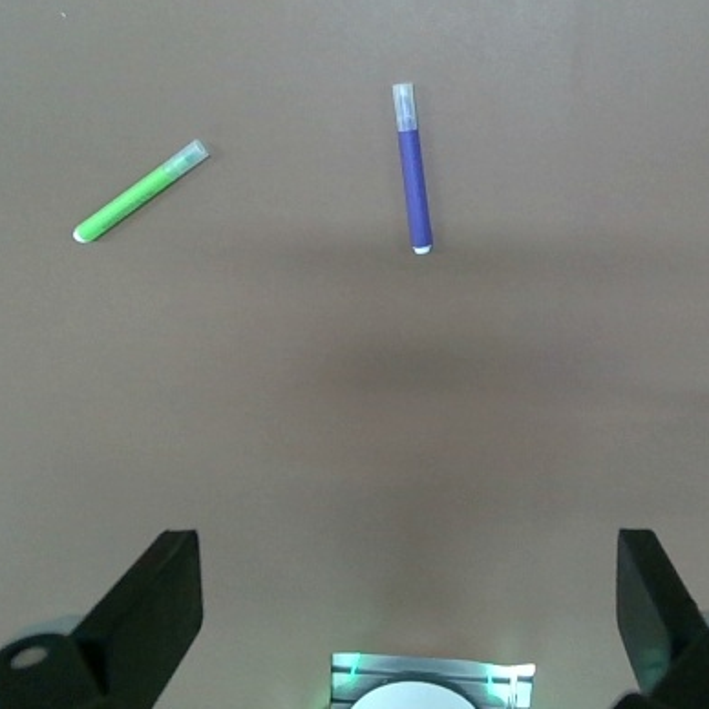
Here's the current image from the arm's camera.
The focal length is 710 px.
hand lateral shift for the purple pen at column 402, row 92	Left by 1 inch.
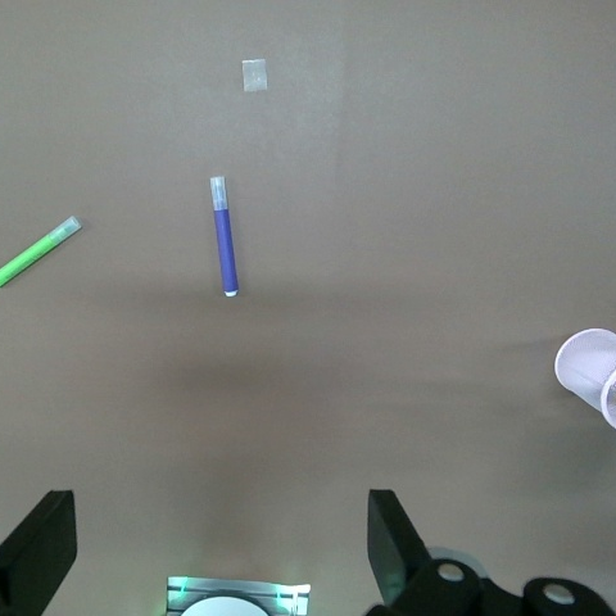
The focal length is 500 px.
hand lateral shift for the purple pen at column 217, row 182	Left by 1 inch.
